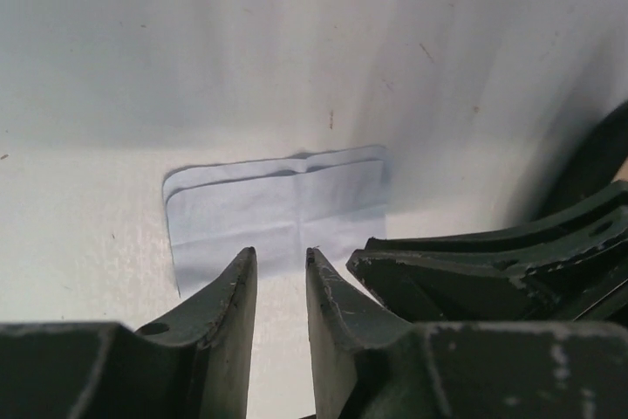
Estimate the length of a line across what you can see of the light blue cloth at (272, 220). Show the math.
True span ≈ 13.3 cm
Edge pixels: (170, 235), (385, 204)
Apparent span = √((385 - 170)² + (235 - 204)²) = 217 px
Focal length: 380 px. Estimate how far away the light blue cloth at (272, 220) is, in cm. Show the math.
Distance from the camera = focal length · true span / apparent span = 380 · 13.3 / 217 = 23.3 cm
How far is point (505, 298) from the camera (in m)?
0.153
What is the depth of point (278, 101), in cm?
18.9
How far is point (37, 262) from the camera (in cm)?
17.6
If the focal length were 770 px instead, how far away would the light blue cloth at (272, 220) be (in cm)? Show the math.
Distance from the camera = focal length · true span / apparent span = 770 · 13.3 / 217 = 47.2 cm
